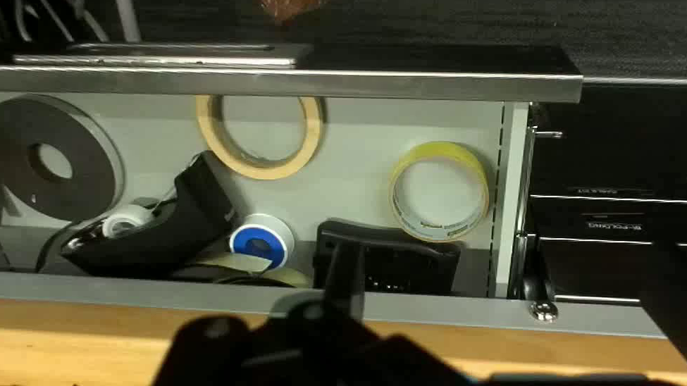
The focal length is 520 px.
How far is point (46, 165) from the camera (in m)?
0.490
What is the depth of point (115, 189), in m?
0.485
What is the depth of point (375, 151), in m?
0.454
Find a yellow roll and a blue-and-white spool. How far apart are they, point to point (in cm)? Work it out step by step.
Yellow roll: pixel (442, 152), depth: about 42.8 cm
Blue-and-white spool: pixel (261, 239), depth: about 50.2 cm
Offset in the image plane: about 18.7 cm
Depth offset = 50.2 - 42.8 = 7.4 cm
Total distance = sqrt(offset in the image plane^2 + depth offset^2) = sqrt(18.7^2 + 7.4^2) = 20.1 cm
